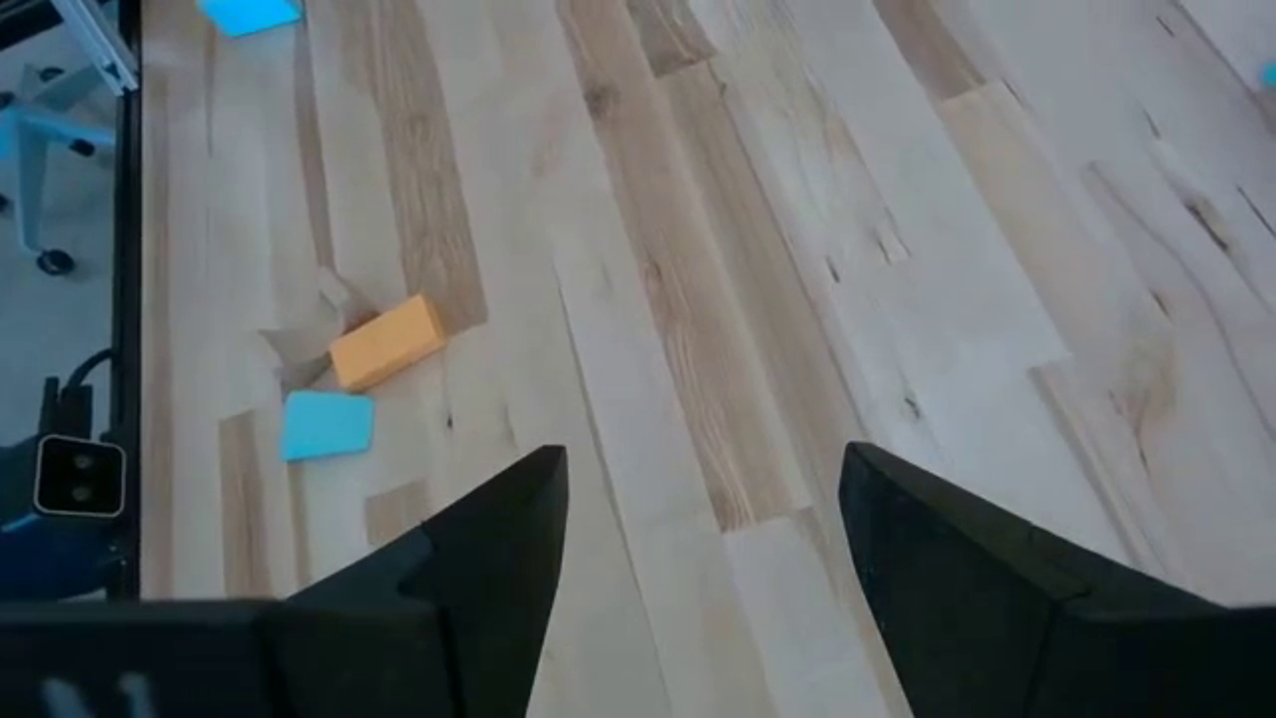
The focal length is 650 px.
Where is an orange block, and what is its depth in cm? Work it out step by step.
Position in the image: (387, 346)
Edge pixels: (338, 372), (437, 317)
Span in the image = √((437 − 338)² + (372 − 317)²) = 113 px
True span ≈ 6.4 cm
Distance from the camera = focal length × true span / span in the image = 650 × 6.4 / 113 = 36.8 cm
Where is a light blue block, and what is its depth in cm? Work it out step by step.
Position in the image: (325, 417)
Edge pixels: (326, 393), (326, 455)
Span in the image = 455 − 393 = 62 px
True span ≈ 3.3 cm
Distance from the camera = focal length × true span / span in the image = 650 × 3.3 / 62 = 34.6 cm
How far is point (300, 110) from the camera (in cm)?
44.4
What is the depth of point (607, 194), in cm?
36.8
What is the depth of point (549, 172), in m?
0.381
